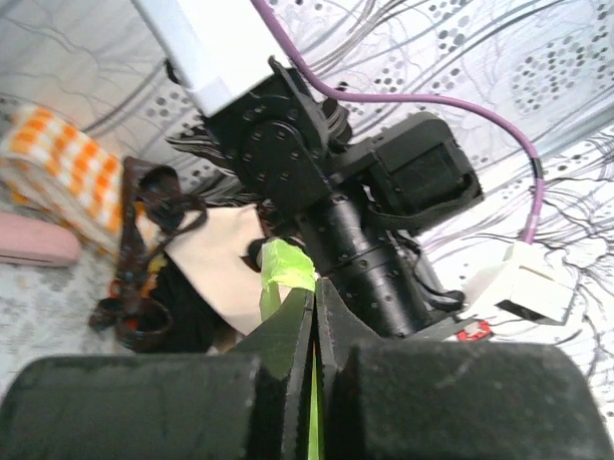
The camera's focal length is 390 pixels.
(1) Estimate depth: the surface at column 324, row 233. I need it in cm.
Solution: 25.0
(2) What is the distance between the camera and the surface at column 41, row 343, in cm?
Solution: 48.5
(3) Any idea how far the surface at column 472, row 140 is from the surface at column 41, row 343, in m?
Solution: 0.840
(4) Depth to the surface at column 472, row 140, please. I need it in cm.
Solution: 83.3
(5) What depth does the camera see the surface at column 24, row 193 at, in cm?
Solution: 54.1
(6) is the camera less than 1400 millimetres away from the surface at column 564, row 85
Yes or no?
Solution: yes
